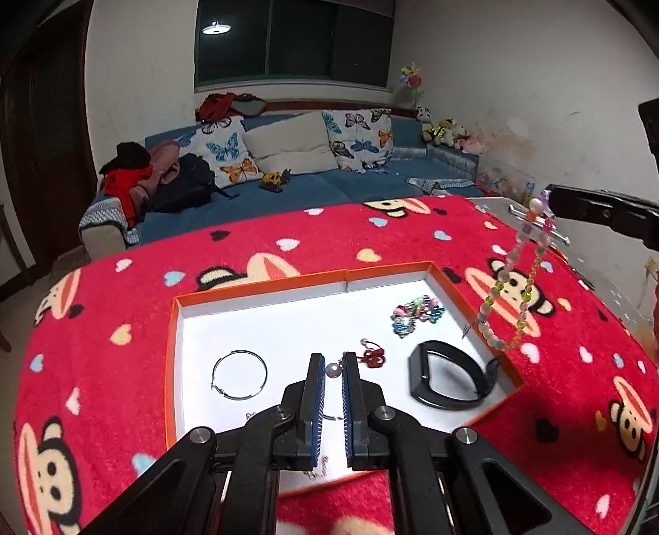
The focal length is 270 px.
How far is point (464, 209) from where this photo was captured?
0.54 metres

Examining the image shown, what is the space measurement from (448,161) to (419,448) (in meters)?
2.30

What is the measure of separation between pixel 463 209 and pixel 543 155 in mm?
1619

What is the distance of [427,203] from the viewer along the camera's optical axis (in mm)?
531

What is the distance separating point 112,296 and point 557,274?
735 millimetres

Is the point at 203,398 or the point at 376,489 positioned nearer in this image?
the point at 376,489

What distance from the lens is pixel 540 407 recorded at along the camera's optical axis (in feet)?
0.61

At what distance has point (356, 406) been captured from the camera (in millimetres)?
79

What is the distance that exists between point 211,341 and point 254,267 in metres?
0.12

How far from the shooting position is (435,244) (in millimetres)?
405

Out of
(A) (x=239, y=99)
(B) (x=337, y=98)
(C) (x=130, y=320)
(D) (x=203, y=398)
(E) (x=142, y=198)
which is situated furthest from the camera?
(B) (x=337, y=98)

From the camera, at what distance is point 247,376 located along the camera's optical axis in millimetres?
207

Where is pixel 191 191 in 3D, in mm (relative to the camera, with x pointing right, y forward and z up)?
(-659, 1122, 378)

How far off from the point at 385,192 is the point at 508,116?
130.4 centimetres

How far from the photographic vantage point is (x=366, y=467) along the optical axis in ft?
0.21

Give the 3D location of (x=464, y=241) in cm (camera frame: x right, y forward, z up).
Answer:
(23.6, 42.3, 5.0)

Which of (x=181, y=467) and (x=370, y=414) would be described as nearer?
(x=181, y=467)

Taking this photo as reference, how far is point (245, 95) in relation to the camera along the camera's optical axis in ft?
4.93

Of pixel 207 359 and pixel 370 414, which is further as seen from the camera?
pixel 207 359

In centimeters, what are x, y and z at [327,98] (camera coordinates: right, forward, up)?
(-2.6, 220.6, 165.0)

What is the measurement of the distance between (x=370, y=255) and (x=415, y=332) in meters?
0.14

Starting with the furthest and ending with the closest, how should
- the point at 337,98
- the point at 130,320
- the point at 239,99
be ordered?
the point at 337,98, the point at 239,99, the point at 130,320

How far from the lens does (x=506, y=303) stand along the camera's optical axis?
311mm
